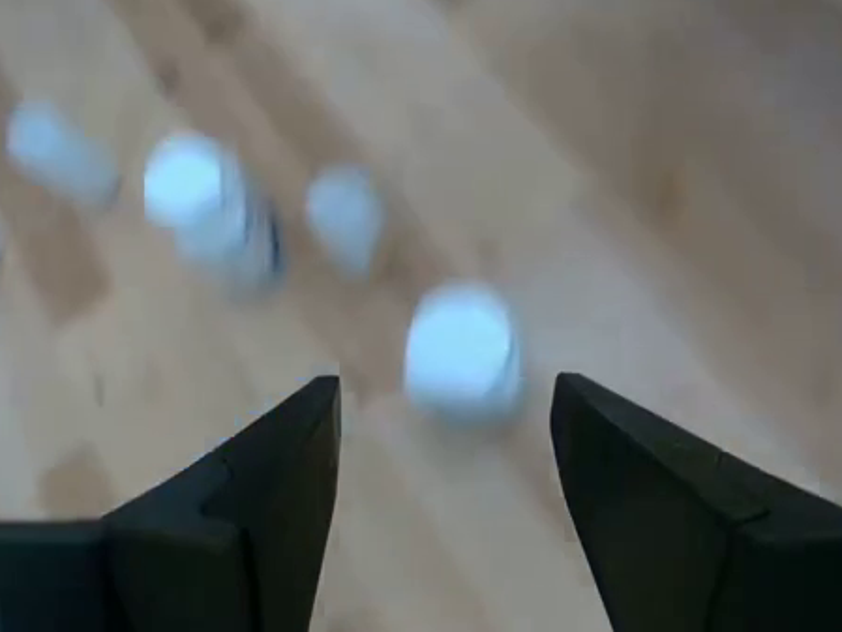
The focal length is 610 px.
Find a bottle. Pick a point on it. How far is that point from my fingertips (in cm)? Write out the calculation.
Where the fingertips would meet: pixel (453, 402), depth ≈ 10.9 cm
Bottle: pixel (203, 199), depth ≈ 27.4 cm
Forward = object depth - fingertip depth = 27.4 - 10.9 = 16.5 cm
Right of the fingertips ≈ -9.7 cm
Down from the fingertips ≈ -6.3 cm
Distance = √(forward² + right² + down²) = √(16.5² + (-9.7)² + (-6.3)²) = 20.2 cm
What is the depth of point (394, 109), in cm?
36.8
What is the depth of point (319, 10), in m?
0.404
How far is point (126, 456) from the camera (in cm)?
33.3
